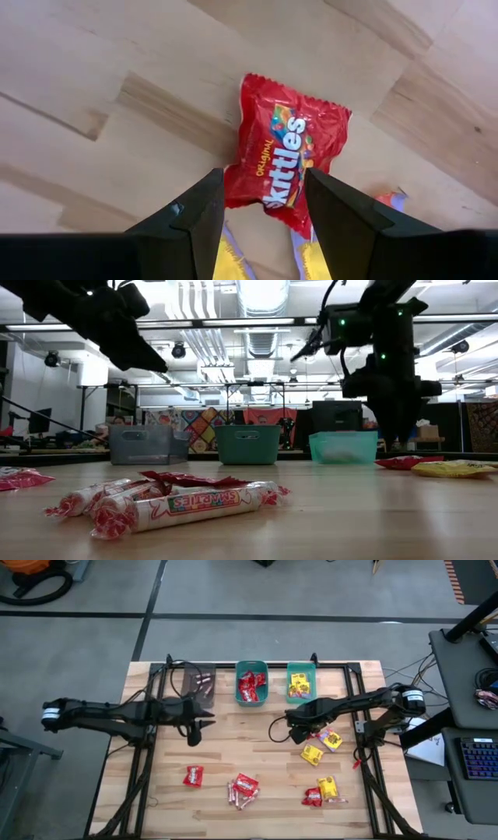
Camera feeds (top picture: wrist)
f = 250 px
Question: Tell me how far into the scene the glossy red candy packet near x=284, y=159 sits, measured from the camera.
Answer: 13.0 cm or so.

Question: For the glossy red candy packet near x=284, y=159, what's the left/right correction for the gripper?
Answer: My estimate is 0.8 cm right.

